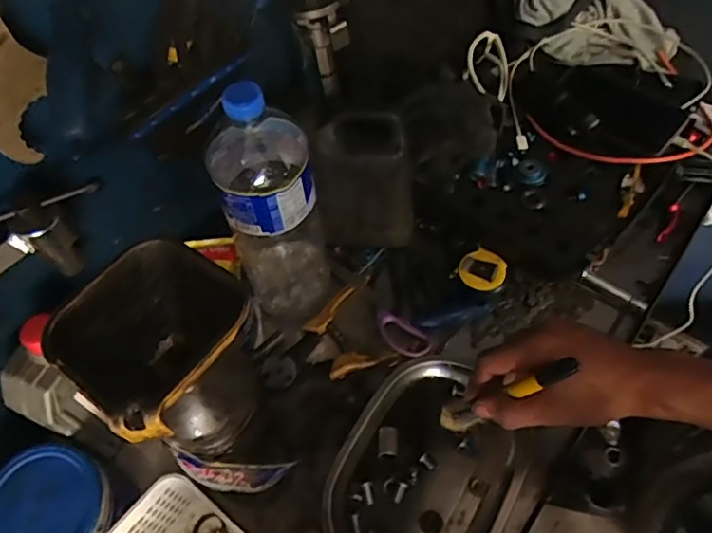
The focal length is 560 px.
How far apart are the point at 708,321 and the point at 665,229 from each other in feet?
1.71

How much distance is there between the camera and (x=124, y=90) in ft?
1.42

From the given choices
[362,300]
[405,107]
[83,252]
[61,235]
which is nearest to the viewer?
[61,235]

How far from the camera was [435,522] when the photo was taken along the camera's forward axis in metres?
0.53

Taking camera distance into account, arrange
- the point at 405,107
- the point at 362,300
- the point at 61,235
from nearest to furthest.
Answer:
1. the point at 61,235
2. the point at 405,107
3. the point at 362,300

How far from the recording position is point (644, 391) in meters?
0.43

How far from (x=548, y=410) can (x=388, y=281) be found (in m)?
0.27

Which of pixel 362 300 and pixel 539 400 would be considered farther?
pixel 362 300

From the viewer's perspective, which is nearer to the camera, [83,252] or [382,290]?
[83,252]

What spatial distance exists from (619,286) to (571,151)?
0.536 ft

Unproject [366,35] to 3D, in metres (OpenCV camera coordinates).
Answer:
(0.011, -0.237, 0.559)

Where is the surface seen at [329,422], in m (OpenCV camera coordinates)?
(-0.028, 0.161, 0.587)

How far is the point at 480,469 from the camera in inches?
21.39

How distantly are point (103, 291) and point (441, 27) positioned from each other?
541mm

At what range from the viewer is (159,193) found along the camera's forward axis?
54.3 cm

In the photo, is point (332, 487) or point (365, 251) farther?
point (365, 251)

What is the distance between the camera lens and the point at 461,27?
28.07 inches

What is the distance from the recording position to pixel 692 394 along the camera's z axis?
416 millimetres

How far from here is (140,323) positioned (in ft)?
1.11

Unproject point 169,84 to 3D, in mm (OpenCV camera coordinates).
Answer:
(-149, -145, 432)

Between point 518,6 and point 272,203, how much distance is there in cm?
51.0

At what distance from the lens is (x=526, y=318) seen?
0.62 meters

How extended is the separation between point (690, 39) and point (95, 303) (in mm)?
770
